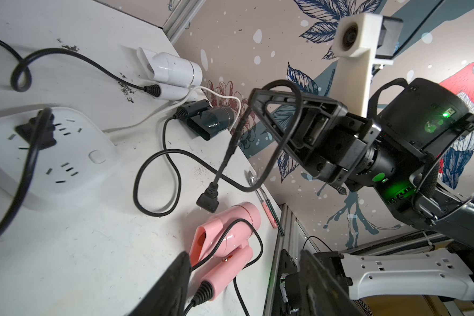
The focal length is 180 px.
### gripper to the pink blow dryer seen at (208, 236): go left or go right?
left

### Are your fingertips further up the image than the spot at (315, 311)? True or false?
true

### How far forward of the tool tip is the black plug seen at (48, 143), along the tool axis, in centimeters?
about 11.0 centimeters

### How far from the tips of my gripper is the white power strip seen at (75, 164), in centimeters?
about 21.9 centimeters

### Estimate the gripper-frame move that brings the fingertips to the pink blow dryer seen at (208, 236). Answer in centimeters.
left by 5.2 centimeters, down by 12.9 centimeters and forward by 12.4 centimeters

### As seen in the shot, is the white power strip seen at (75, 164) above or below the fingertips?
above

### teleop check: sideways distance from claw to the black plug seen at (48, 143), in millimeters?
left by 204 millimeters

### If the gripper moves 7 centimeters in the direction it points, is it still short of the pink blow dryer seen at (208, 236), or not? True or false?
true

